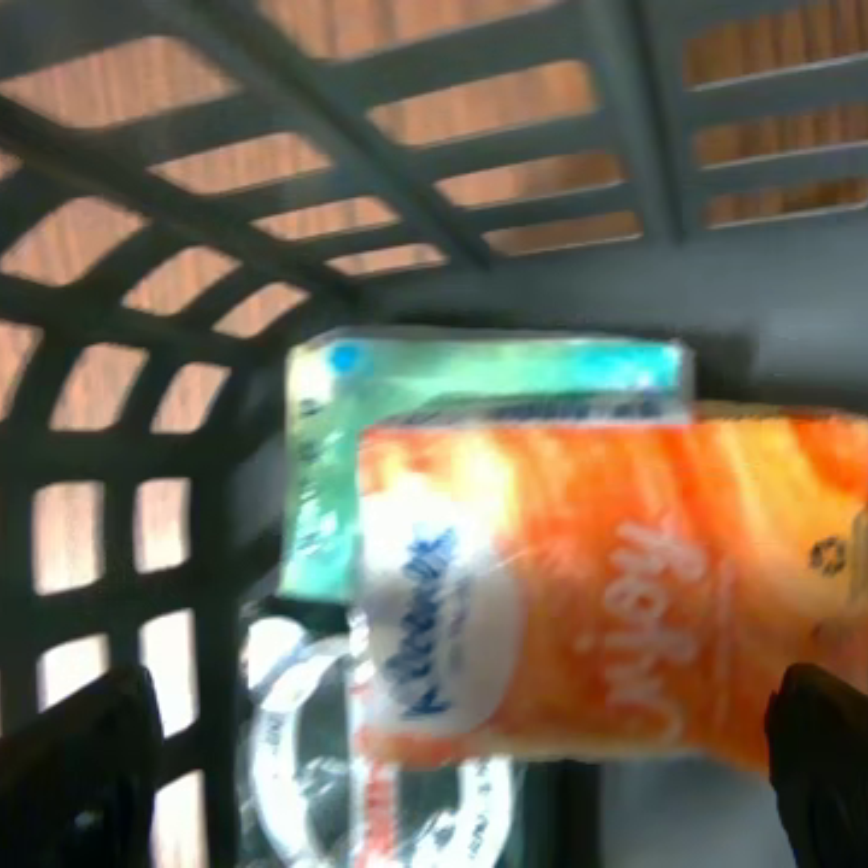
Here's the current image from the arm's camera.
(1) Does the extended centerline of the gripper come within 4cm of the teal packet at (x=367, y=374)? Yes or no?
Solution: Yes.
(2) Looking through the gripper camera, what's the vertical distance between the gripper's aim line and the orange packet at (x=613, y=567), in centimeters? Positive means up.
Solution: 0.8
(3) In the left-right direction, how far is the orange packet at (x=613, y=567) from the fingers, in centimeters? Count right as positive.
Solution: 2.3
(4) What's the z-distance of the teal packet at (x=367, y=374) from the camera, in centimeters?
Solution: 14.5
(5) After going 4cm forward, am I still short of the orange packet at (x=613, y=567)? Yes or no?
Solution: No.
